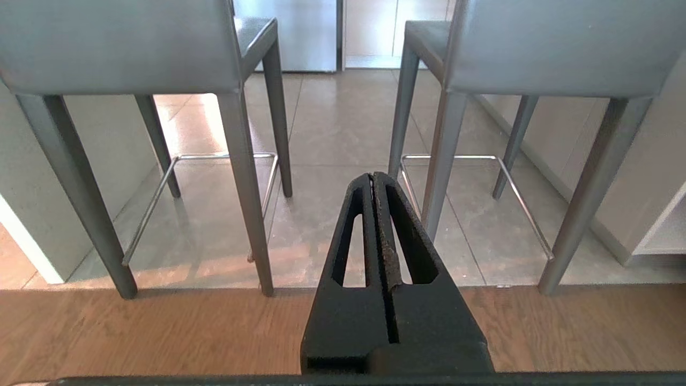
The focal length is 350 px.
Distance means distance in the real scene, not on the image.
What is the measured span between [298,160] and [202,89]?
880mm

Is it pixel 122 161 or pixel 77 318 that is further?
pixel 122 161

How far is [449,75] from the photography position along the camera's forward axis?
602 millimetres

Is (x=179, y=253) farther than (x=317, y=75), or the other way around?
(x=317, y=75)

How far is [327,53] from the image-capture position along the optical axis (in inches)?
88.86

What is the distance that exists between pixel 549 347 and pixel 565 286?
0.222 meters

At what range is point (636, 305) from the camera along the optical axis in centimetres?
90.9

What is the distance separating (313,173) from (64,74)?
89.6 centimetres

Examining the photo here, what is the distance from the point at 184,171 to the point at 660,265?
5.366ft

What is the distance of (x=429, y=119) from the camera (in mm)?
1812

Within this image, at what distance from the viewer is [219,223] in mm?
1128

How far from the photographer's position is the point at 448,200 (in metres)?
1.263

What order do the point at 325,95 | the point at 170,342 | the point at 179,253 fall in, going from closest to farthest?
the point at 170,342
the point at 179,253
the point at 325,95

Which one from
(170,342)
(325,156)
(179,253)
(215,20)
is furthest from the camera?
(325,156)

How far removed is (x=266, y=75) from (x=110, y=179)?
0.628 metres

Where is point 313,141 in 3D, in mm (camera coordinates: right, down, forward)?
(-150, -244, 1593)

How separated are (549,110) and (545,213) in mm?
385

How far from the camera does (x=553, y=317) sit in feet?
2.869

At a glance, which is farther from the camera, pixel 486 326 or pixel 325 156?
pixel 325 156

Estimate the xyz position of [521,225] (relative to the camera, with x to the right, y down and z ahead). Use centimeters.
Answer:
(58.5, 10.5, 115.4)

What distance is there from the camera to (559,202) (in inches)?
49.22

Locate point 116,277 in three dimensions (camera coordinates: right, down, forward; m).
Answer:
(-0.552, 0.199, 0.825)

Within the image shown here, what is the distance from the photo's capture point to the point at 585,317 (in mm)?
876
